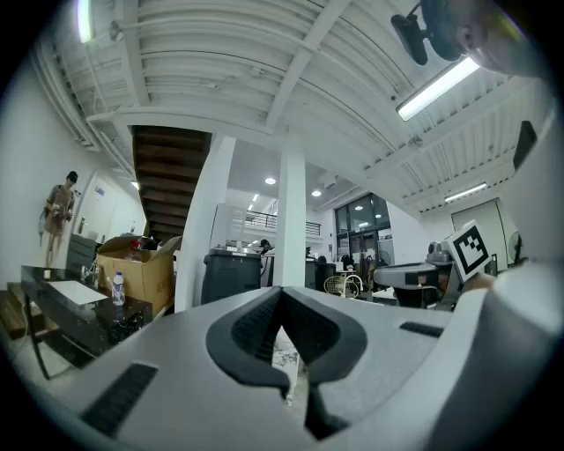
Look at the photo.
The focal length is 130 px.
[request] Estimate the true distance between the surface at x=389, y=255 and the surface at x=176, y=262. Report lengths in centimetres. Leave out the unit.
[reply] 710
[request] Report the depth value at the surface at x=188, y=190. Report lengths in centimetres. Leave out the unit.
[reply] 196
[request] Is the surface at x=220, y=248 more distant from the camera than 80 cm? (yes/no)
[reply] Yes.
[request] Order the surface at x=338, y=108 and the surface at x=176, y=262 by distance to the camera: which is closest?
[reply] surface at x=338, y=108
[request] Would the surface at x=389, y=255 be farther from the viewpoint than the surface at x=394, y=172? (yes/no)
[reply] Yes.
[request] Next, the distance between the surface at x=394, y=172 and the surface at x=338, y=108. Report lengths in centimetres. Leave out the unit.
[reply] 196
